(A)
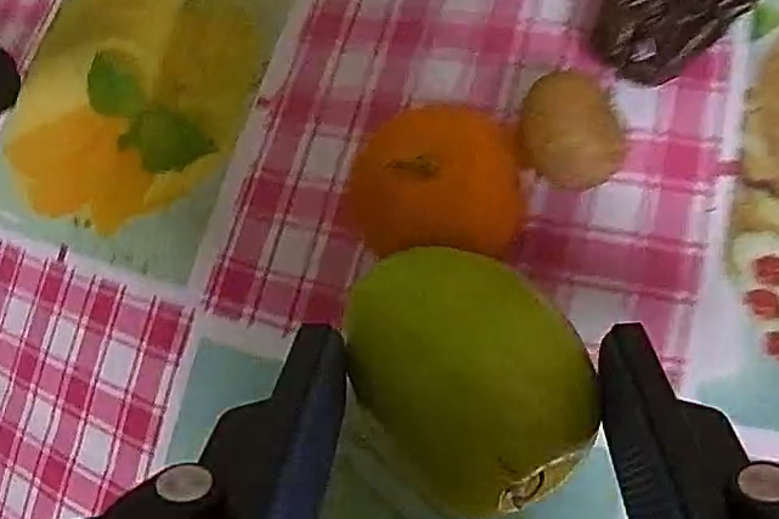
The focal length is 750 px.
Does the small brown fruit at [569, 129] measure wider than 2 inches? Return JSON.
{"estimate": false}
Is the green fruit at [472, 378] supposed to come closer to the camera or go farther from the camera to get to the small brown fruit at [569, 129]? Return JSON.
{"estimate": "farther"}
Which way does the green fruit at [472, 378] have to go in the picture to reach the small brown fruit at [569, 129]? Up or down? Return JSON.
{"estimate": "up"}
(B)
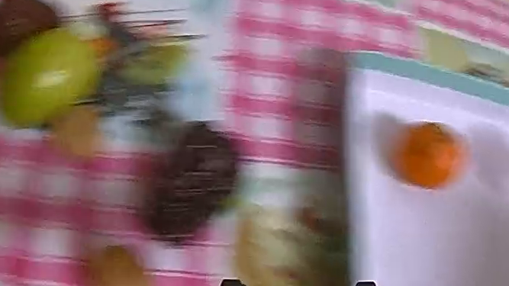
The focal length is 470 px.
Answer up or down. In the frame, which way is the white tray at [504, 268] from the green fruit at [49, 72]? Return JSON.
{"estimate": "down"}
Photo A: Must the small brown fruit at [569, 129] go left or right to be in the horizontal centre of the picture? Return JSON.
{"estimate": "left"}
